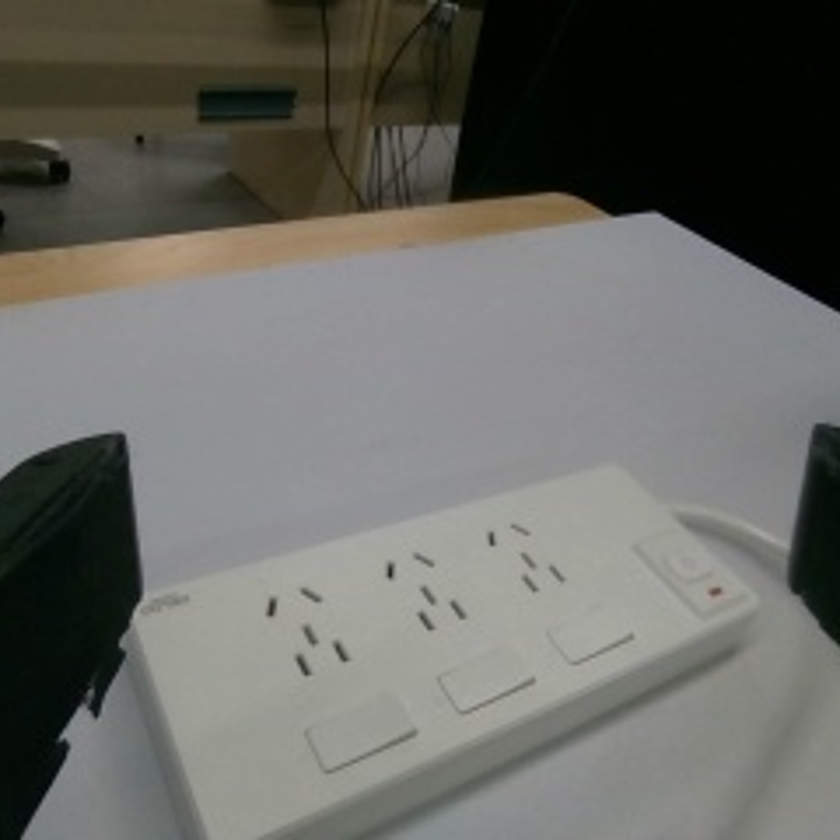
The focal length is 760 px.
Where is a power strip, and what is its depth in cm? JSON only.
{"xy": [372, 663], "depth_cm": 23.2}
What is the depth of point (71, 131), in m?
1.401
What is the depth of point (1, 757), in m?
0.064
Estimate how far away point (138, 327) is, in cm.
39.9
